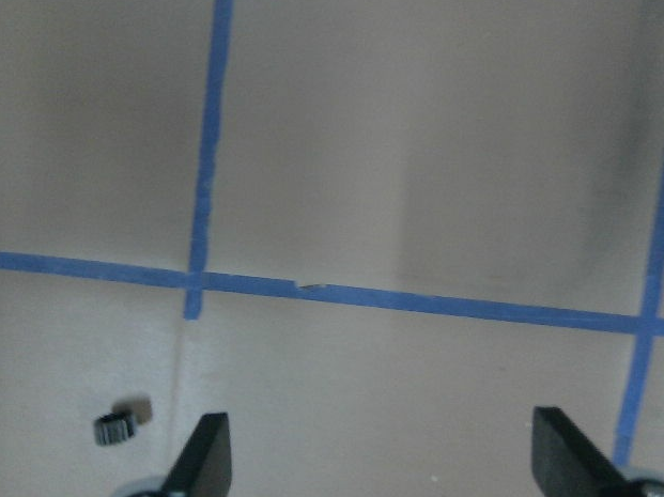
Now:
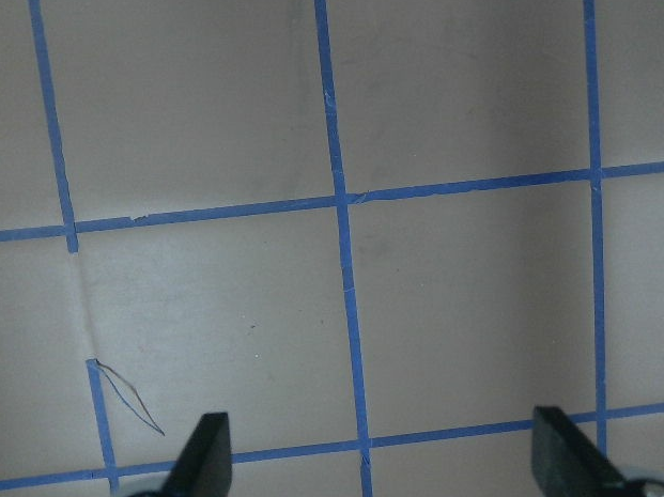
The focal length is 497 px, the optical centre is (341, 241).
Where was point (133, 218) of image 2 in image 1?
[299, 285]
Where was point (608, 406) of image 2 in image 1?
out of view
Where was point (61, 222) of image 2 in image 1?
[185, 270]
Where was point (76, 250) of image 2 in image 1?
[197, 316]
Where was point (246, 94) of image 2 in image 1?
[536, 122]
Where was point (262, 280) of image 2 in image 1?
[483, 428]
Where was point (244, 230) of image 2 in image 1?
[474, 341]
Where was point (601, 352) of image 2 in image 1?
out of view
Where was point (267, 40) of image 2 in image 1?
[594, 40]
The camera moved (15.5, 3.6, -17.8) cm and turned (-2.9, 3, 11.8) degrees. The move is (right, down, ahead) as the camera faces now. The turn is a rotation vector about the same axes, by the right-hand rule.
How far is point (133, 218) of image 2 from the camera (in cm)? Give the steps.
Match in image 1: (299, 285)
Lens distortion: small
With the camera's turn undone = (299, 285) rotated by (2.9, -3, -11.8) degrees = (280, 270)
Shift in x = 280 - 133 = 147 px
Pixels from centre = 280 - 341 = -61 px
Depth = (focal length * move right - pixels from centre * move ahead) / shift = (497 * 15.5 - (-61) * (-17.8)) / 147 = (7703.5 - 1085.8) / 147 = 6617.7 / 147 = 45.0 cm
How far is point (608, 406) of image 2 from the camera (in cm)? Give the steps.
Match in image 1: out of view, so can't triangulate
Estimated depth ~ 49.6 cm
